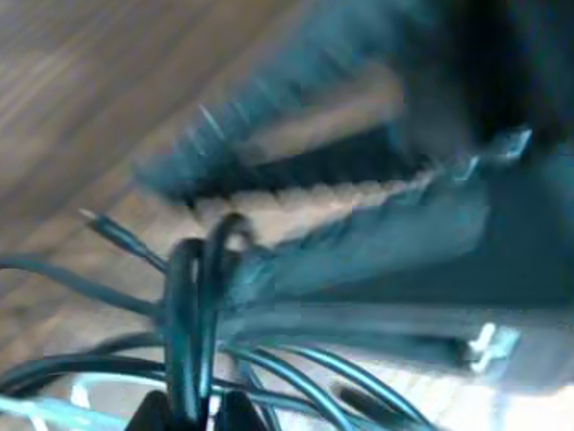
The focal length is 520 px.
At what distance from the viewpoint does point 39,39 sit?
0.248 m

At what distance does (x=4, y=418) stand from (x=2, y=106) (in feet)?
0.463

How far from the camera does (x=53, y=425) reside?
197 mm

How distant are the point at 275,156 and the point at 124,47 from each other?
0.169m

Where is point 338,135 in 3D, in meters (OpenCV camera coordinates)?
(0.012, -0.020, 0.136)

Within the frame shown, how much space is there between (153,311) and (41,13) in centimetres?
16.2

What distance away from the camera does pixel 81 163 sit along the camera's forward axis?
236 millimetres

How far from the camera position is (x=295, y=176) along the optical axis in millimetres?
135

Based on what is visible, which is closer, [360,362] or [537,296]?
[537,296]

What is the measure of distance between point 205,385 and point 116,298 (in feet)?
0.492

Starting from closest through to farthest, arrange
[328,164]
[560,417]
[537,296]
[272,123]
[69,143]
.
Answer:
[537,296]
[272,123]
[328,164]
[69,143]
[560,417]

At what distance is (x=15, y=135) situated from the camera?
0.229 meters

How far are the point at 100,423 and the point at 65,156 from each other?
12.1 centimetres

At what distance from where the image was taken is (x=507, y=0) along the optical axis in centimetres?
9.1

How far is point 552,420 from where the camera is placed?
0.281 m

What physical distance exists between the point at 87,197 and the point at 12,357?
0.257 ft

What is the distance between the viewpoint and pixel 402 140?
13.7 centimetres

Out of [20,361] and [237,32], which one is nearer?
[20,361]

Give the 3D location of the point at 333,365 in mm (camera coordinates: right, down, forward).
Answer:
(20, 68, 240)

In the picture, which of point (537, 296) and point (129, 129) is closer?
point (537, 296)

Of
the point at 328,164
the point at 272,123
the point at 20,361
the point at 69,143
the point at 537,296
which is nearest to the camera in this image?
the point at 537,296

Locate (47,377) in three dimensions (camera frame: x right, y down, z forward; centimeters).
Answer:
(-9.8, 6.7, 20.0)

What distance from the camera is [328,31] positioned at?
0.103m
